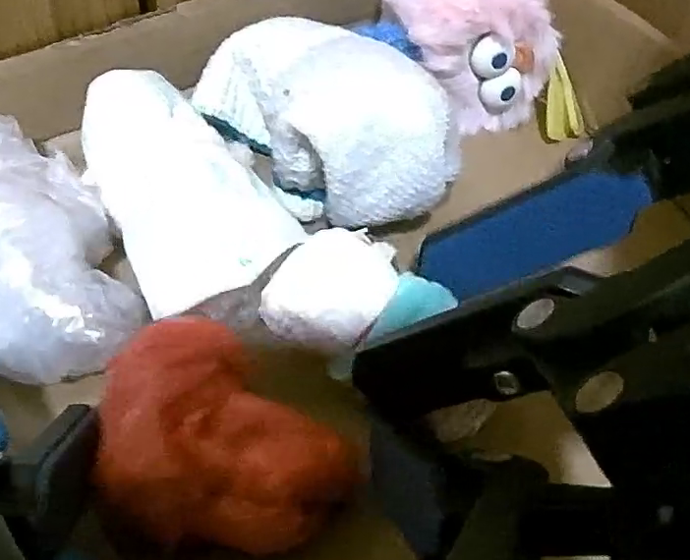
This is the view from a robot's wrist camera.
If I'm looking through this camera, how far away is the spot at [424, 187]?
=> 178mm
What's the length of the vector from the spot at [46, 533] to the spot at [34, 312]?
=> 59mm
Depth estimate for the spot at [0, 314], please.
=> 143mm
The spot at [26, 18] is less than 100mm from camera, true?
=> no
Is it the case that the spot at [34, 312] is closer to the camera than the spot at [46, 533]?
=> no
